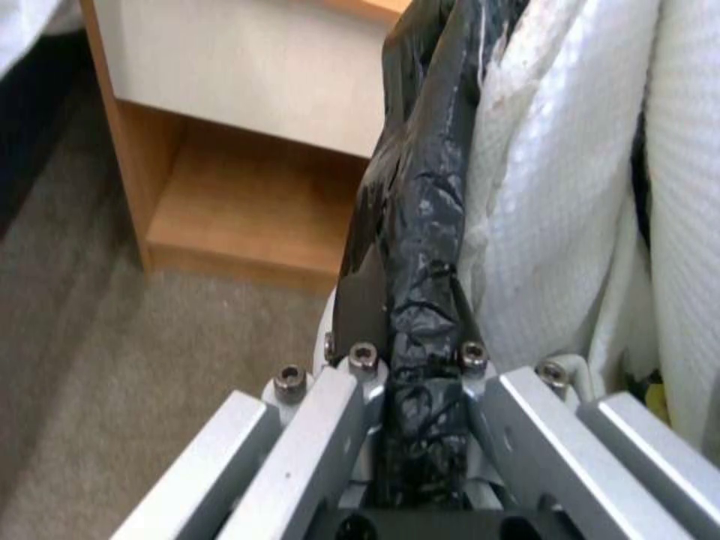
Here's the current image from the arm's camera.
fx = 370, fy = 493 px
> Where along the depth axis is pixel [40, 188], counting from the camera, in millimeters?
roughly 665mm
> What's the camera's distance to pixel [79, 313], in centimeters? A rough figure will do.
roughly 59cm
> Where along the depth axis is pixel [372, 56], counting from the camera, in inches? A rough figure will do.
roughly 16in
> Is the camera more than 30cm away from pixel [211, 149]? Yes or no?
yes
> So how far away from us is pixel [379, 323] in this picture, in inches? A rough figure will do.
roughly 4in
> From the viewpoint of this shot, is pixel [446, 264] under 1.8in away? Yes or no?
no
